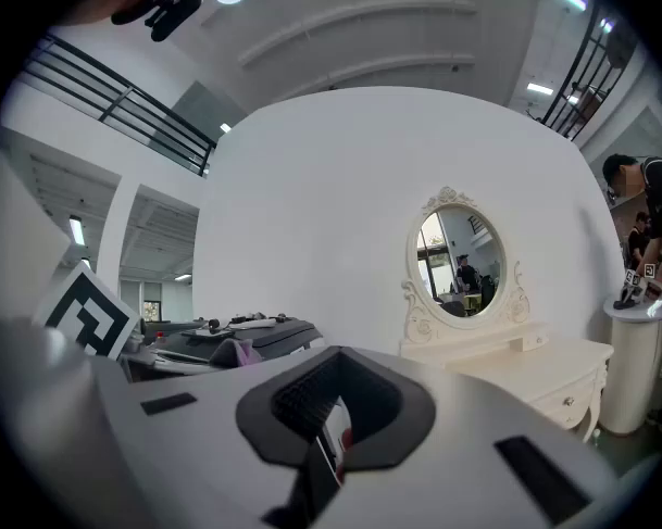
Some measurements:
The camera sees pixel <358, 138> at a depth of 36.8in.
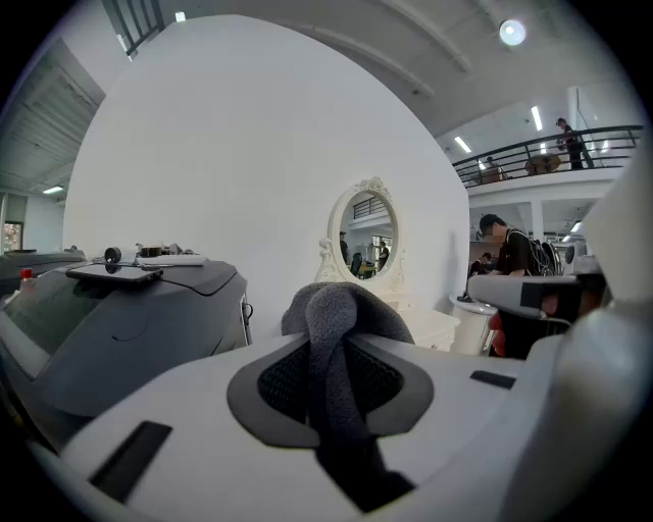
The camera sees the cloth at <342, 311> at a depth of 3.7in.
